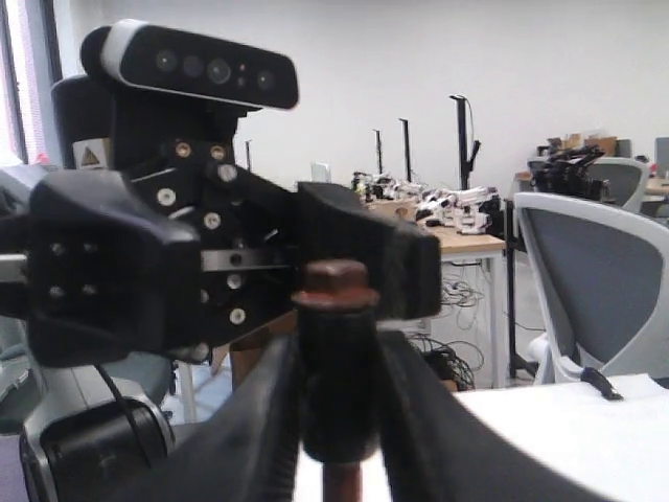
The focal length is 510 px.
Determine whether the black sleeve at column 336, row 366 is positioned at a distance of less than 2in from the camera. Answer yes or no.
No
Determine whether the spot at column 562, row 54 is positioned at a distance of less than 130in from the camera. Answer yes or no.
No
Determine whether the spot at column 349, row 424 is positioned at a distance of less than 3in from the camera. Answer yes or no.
No
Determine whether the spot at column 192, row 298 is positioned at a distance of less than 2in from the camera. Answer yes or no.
No
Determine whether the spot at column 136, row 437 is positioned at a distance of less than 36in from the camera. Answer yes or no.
Yes
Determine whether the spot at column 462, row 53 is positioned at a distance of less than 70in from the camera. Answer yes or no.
No
